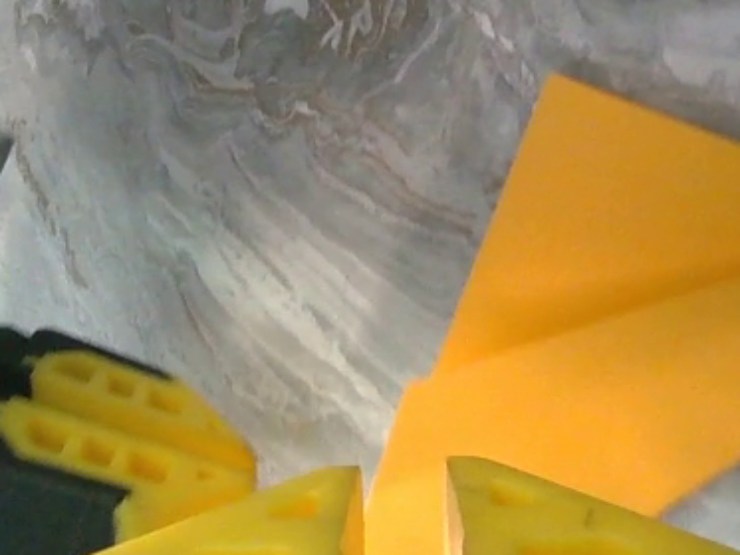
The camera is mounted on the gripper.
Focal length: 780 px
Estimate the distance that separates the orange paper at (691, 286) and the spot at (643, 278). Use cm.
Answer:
0.9
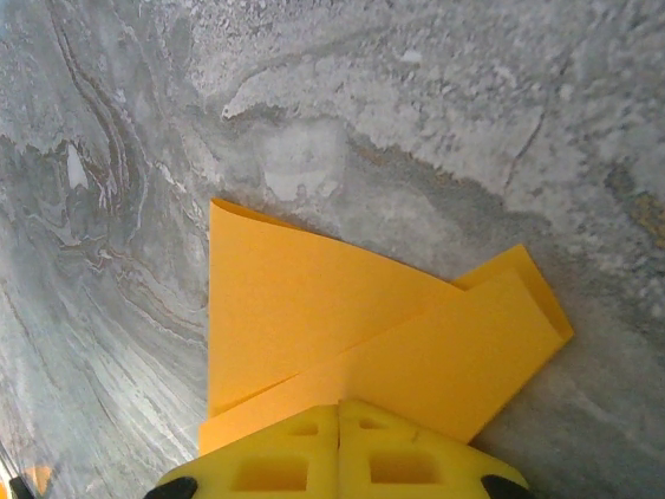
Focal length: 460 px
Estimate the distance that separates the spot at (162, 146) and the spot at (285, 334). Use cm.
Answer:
6.6
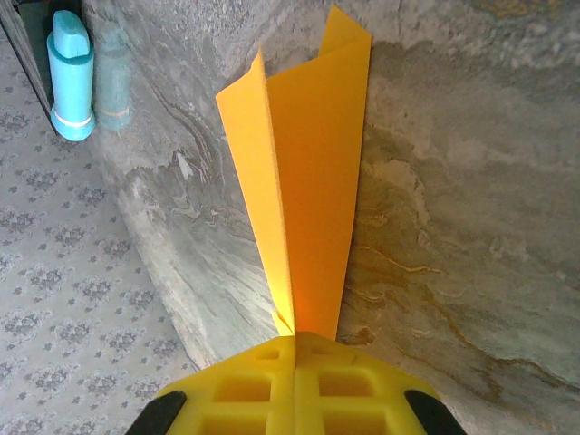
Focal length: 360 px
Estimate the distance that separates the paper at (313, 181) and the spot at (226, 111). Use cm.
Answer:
6.3
